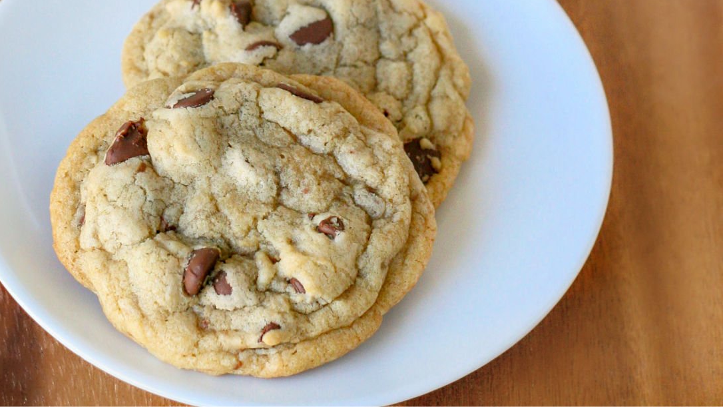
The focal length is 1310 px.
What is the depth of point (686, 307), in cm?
37.3
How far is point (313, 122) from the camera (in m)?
0.33
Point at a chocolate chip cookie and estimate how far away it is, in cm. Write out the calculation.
Pixel: (242, 218)
Edges: (50, 204), (434, 234)
Size in pixels = √((434 − 50)² + (234 − 204)²) = 385 px
Actual size ≈ 9.5 cm
Depth = focal length × actual size ÷ size in pixels = 1310 × 9.5 ÷ 385 = 32.3 cm
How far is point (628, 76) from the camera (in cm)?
41.0
